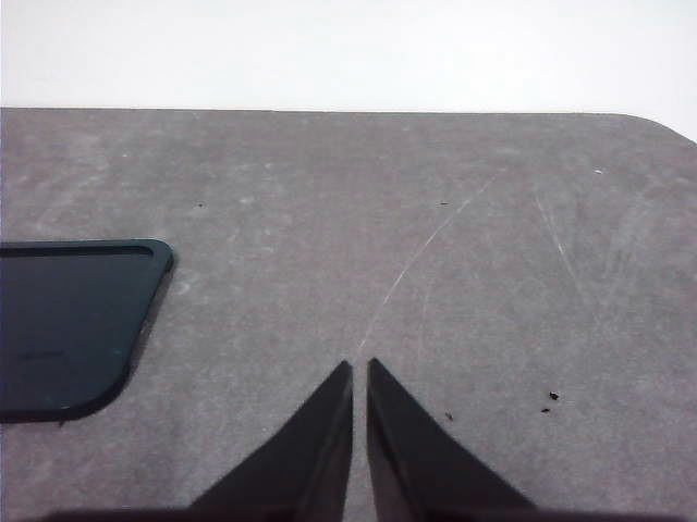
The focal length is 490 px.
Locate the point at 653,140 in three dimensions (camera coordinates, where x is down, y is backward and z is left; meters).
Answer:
(-0.156, -0.647, -0.389)

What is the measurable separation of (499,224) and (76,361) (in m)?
0.338

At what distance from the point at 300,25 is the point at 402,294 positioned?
0.444 m

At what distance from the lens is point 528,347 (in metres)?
0.306

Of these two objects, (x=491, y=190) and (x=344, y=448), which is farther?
(x=491, y=190)

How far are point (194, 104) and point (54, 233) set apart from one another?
33.9 cm

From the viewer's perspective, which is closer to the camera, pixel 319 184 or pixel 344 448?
pixel 344 448

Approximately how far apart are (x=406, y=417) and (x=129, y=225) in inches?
14.99

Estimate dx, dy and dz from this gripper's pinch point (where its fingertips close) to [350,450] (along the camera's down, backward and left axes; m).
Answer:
(0.013, 0.013, 0.003)

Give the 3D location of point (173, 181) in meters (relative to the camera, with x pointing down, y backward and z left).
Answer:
(-0.078, -0.485, 0.181)

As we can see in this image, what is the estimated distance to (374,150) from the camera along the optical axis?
579mm

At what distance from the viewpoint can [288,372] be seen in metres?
0.281

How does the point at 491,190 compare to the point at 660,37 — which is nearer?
the point at 491,190

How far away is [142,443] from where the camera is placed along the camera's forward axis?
0.784ft

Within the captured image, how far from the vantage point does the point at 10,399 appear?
252mm

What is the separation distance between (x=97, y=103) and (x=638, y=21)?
28.78 inches

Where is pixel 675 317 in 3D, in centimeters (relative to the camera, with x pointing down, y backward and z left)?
(3.9, -33.7, -21.8)

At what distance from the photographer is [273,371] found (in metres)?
0.281

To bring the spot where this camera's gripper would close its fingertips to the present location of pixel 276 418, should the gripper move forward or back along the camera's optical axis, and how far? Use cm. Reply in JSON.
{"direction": "forward", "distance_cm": 13.2}

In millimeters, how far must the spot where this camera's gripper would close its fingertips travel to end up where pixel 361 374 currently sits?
163

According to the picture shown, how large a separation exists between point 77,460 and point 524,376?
0.771 feet

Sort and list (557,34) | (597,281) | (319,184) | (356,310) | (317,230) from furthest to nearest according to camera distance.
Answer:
(557,34)
(319,184)
(317,230)
(597,281)
(356,310)

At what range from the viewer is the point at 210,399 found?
0.263 meters

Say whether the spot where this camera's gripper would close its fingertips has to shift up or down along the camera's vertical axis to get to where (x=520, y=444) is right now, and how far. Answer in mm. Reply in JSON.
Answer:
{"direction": "down", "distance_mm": 63}

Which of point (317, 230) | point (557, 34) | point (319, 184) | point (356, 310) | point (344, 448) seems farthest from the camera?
point (557, 34)

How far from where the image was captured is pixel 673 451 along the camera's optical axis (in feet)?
0.810

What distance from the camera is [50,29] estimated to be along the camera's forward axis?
2.006 ft
